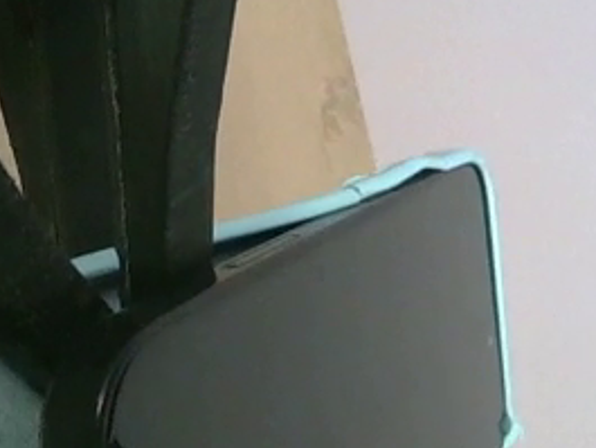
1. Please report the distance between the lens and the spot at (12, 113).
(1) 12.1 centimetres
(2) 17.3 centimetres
(1) 12.1 centimetres
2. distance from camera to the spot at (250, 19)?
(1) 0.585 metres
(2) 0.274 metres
(1) 0.585 metres
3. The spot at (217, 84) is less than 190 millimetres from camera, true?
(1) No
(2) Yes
(2) Yes
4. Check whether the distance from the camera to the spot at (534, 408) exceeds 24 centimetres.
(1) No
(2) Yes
(2) Yes
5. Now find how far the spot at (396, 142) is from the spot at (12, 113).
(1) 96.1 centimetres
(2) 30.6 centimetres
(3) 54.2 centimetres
(3) 54.2 centimetres
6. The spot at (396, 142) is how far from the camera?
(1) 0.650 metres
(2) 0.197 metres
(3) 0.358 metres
(1) 0.650 metres
